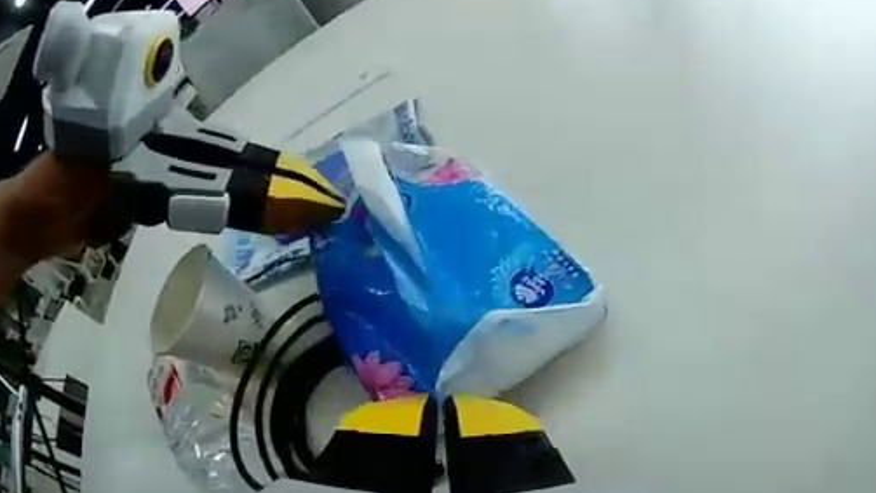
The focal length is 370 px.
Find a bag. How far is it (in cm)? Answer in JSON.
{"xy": [448, 295], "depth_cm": 14.8}
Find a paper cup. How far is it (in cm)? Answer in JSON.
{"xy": [209, 319], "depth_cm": 17.8}
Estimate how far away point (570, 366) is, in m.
0.15
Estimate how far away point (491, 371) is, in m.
0.13
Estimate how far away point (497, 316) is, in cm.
13.2
